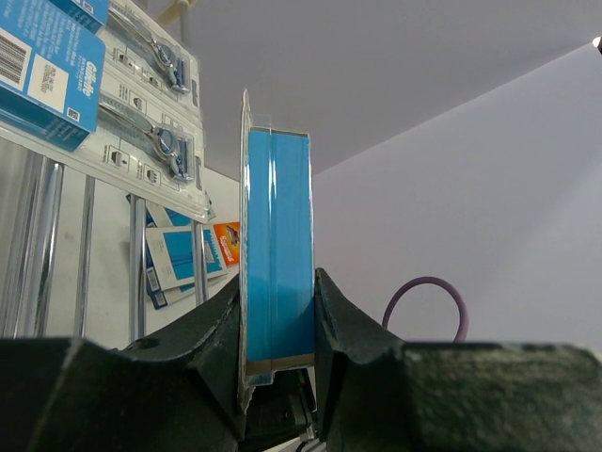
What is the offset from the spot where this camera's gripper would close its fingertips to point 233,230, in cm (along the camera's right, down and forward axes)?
(-15.7, -1.7, 77.1)

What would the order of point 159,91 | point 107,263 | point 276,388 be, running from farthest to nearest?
1. point 107,263
2. point 159,91
3. point 276,388

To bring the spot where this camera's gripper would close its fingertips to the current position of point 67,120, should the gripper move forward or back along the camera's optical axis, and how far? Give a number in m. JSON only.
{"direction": "forward", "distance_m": 0.051}

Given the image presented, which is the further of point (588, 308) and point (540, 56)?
point (540, 56)

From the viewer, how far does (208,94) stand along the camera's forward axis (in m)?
0.730

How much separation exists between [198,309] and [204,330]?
0.055 ft

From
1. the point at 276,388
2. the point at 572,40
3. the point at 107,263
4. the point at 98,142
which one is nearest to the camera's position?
the point at 98,142

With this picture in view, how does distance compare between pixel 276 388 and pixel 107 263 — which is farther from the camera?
pixel 107 263

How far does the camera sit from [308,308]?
0.118m

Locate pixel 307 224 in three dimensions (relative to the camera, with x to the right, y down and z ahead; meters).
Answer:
(0.003, -0.002, 0.126)

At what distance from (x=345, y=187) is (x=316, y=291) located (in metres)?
1.019

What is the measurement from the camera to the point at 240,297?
108 millimetres

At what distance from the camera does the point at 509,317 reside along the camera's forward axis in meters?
0.858

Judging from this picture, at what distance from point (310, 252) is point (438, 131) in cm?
99.8

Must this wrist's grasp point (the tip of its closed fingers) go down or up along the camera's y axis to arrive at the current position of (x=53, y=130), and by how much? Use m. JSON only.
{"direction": "up", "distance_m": 0.072}

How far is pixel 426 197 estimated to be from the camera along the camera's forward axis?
0.996 metres

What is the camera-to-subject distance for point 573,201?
2.736 ft

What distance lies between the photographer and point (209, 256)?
753 millimetres

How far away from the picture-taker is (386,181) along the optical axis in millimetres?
1057

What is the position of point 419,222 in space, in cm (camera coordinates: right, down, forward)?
(32.5, -2.0, 99.4)

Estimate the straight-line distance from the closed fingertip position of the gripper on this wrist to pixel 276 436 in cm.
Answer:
17.5

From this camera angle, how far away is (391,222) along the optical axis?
40.62 inches

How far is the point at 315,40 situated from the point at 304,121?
24.3 cm

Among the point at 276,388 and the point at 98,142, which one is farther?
the point at 276,388

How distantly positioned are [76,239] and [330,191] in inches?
28.53

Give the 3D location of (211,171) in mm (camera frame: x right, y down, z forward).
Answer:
(-236, -157, 993)

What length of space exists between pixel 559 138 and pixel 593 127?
0.218 feet
